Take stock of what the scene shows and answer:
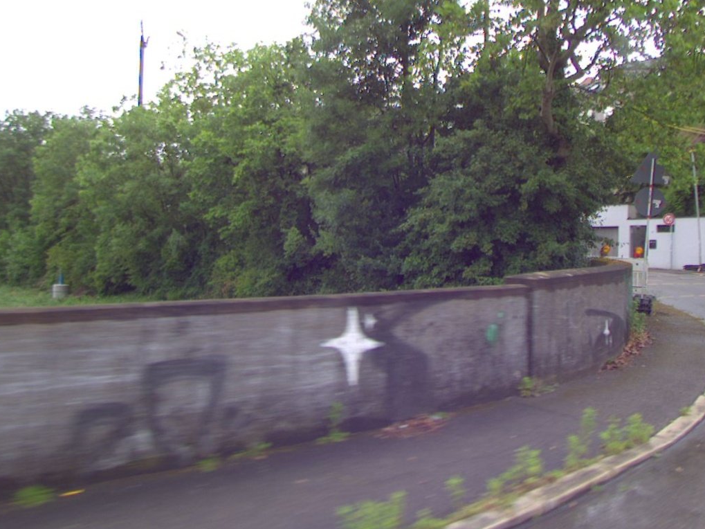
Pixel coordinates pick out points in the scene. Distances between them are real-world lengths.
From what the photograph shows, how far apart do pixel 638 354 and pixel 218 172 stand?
24229mm

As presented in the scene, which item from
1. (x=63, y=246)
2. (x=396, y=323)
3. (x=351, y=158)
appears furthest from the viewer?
(x=63, y=246)

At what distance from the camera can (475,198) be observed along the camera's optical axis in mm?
15172

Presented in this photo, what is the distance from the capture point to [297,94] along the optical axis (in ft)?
67.4

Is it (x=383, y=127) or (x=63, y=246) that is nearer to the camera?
(x=383, y=127)

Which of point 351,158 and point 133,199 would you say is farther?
point 133,199

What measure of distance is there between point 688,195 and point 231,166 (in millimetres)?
25097

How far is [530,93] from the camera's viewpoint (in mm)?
15744

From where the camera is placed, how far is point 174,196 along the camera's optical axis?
1504 inches

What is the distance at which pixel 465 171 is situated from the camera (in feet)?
53.0

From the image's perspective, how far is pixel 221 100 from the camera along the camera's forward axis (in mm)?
35695

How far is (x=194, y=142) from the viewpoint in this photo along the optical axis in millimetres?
29772

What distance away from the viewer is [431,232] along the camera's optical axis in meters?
18.5

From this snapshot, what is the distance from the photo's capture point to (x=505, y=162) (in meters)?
15.2

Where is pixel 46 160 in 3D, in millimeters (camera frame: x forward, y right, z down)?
(48566, -21800, -7141)

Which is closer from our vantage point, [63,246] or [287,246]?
[287,246]

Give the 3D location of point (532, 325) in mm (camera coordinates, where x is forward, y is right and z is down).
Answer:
(6583, 1712, 549)

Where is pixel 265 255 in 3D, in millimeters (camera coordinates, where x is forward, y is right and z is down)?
(30980, -3961, -377)

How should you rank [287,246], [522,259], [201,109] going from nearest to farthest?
1. [522,259]
2. [287,246]
3. [201,109]

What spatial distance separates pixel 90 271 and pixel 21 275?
1927 cm

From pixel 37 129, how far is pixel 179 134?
39239 millimetres

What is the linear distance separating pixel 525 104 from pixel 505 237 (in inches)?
133

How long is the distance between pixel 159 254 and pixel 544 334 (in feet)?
119
